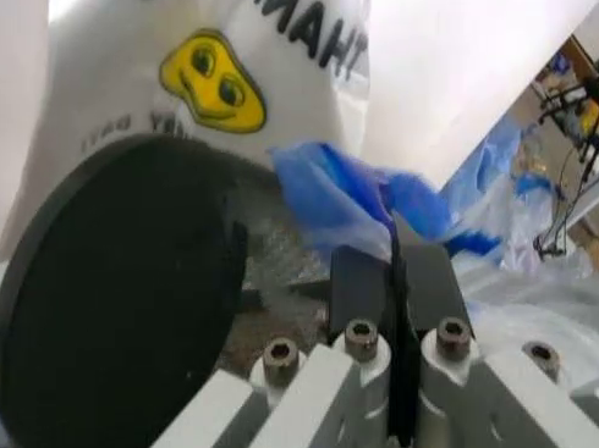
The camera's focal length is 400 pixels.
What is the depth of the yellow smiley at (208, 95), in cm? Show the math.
True size ≈ 5.4 cm
Opposite edges: (190, 111), (242, 68)
Size in pixels = √((242 − 190)² + (111 − 68)²) = 67 px
Distance from the camera = focal length × true size / size in pixels = 400 × 5.4 / 67 = 32.2 cm
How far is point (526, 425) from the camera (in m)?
0.066
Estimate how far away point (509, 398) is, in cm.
6.8
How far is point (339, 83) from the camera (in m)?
0.342
